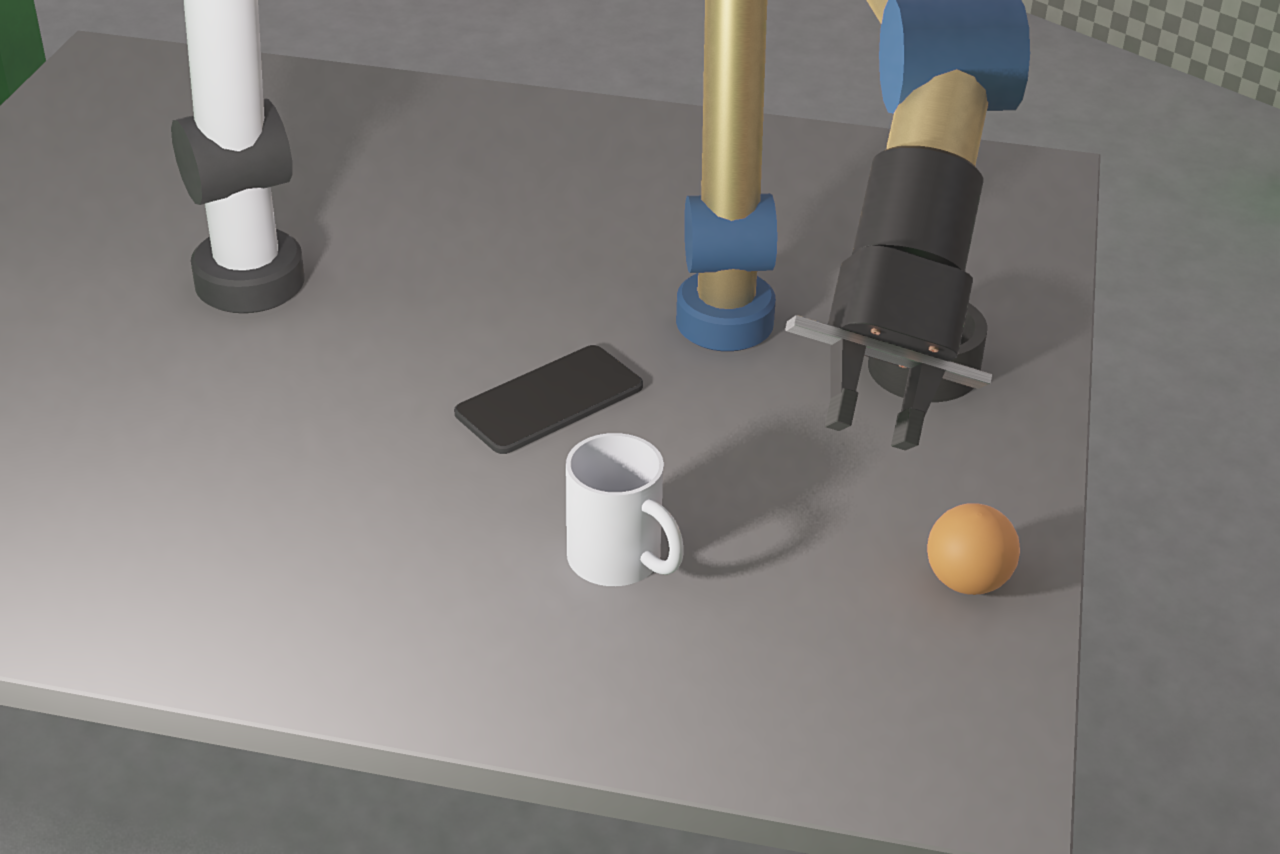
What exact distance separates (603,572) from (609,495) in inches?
2.96

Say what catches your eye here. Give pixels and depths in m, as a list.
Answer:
- phone (547, 399): 1.510 m
- ball (973, 549): 1.305 m

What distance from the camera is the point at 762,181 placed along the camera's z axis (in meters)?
1.805

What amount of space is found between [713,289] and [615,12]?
107.93 inches

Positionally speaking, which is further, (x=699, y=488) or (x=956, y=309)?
(x=699, y=488)

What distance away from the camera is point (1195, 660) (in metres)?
2.590

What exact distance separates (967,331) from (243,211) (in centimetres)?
62.9

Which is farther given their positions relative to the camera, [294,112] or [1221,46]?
[1221,46]

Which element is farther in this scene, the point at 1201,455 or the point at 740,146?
the point at 1201,455

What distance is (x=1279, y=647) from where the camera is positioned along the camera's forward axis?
8.572 ft

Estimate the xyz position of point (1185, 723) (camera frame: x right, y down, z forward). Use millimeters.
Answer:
(746, 405, 2495)

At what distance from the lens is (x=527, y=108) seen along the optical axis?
1912mm

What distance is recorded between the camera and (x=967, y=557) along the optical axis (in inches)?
51.42

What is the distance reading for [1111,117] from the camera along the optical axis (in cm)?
382.6

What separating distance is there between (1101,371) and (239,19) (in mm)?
2031

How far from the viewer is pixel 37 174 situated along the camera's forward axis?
179.1 centimetres

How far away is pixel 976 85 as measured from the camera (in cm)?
101.7

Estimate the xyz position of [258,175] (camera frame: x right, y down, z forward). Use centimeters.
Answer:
(-32.3, -21.3, 154.7)
